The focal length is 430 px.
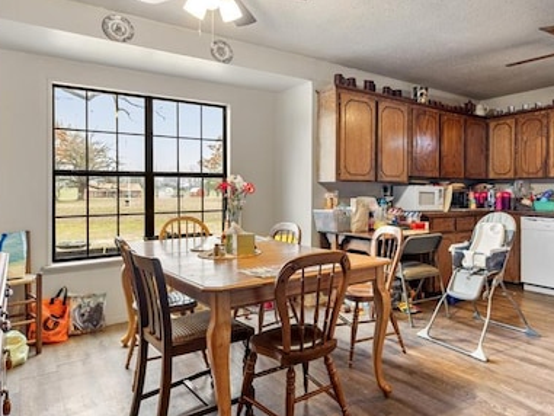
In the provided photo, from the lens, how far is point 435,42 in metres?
3.70

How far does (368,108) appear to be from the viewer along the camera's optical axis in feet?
14.6

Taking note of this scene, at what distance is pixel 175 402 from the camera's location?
2.60m

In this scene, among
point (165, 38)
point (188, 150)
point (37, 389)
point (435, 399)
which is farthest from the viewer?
point (188, 150)

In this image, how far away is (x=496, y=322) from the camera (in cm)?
360

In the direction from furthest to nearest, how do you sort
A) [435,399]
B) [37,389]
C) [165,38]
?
[165,38]
[37,389]
[435,399]

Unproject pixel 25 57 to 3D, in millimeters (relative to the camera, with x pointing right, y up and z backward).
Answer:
(-1965, 1216, -3814)

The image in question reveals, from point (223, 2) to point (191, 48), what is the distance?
4.73 ft

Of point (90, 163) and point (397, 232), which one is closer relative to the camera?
point (397, 232)

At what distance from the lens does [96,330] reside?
398 cm

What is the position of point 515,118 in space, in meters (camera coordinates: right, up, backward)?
(3.11, 1.17, -5.17)

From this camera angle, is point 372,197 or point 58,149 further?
point 372,197

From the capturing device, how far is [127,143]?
433cm

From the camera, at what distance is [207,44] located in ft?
12.6

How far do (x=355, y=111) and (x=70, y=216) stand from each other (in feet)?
9.17

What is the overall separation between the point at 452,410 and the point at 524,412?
1.25 ft

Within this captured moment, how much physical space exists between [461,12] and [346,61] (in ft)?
5.22

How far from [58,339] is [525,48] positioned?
469cm

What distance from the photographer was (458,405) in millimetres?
2305

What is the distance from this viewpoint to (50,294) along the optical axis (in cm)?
397

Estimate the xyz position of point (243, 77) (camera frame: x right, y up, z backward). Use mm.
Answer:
(-304, 1298, -4360)

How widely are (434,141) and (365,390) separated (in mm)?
3373

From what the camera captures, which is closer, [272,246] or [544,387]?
[544,387]
